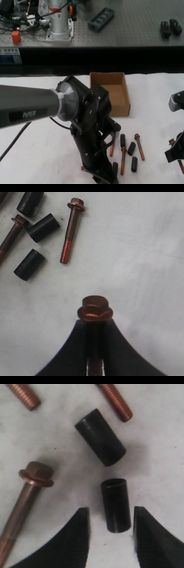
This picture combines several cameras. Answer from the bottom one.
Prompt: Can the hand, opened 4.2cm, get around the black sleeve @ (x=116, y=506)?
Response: Yes

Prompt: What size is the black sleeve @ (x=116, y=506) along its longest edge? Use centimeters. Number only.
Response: 3.8

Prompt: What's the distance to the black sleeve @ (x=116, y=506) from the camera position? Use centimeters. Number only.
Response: 12.6

